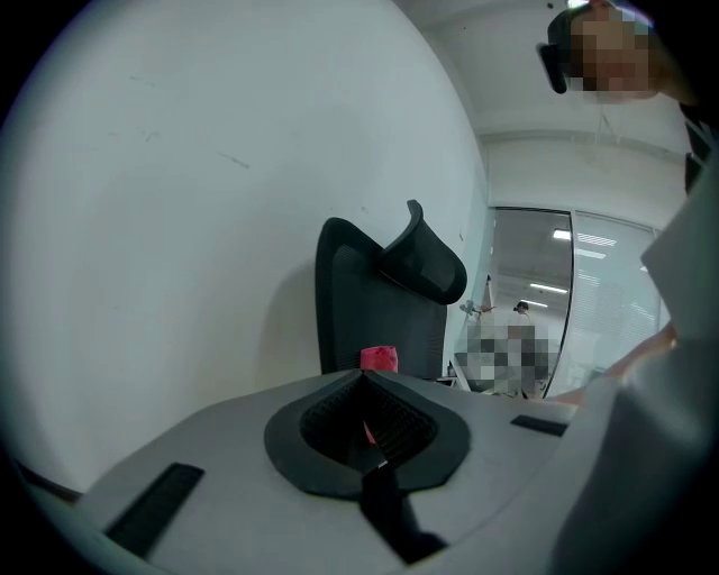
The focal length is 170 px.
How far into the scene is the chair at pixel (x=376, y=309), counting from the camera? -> 33.1 cm.
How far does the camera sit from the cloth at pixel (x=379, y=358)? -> 25.7 cm.
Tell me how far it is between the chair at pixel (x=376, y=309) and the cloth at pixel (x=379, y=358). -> 10.2 cm.
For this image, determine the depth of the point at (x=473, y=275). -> 120.9 cm.
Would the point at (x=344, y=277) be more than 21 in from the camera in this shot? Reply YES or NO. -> NO.
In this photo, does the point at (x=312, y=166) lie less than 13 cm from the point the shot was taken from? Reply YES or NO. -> NO.
